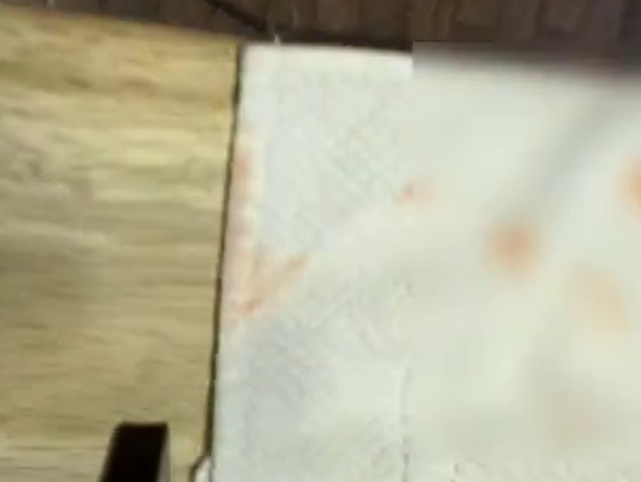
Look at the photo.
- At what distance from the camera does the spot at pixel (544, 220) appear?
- Somewhere near 35.5cm.
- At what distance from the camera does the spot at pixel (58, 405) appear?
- Somewhere near 30.9cm.
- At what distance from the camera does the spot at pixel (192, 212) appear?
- Somewhere near 31.5cm.
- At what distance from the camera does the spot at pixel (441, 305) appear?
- Somewhere near 34.6cm.
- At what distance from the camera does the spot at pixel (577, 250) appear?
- Somewhere near 36.1cm.
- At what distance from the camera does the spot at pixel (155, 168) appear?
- Somewhere near 30.9cm.
